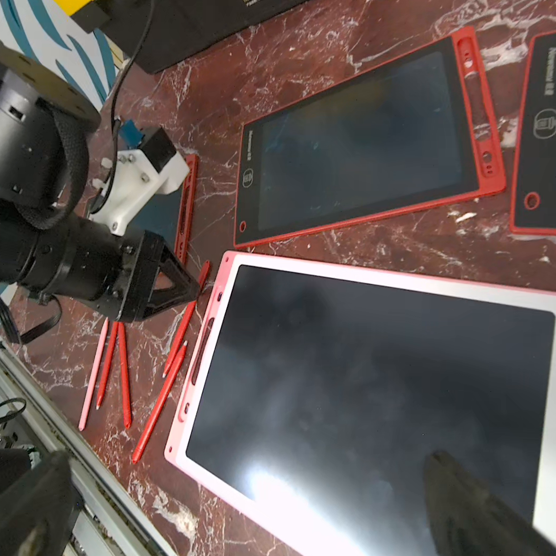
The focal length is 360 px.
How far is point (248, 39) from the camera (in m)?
0.456
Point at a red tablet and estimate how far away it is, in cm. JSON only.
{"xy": [388, 145], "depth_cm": 29.5}
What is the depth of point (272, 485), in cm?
26.0
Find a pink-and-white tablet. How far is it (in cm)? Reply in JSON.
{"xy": [353, 368], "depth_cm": 25.4}
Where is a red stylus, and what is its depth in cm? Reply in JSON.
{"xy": [125, 377], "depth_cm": 38.2}
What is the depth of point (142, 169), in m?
0.287
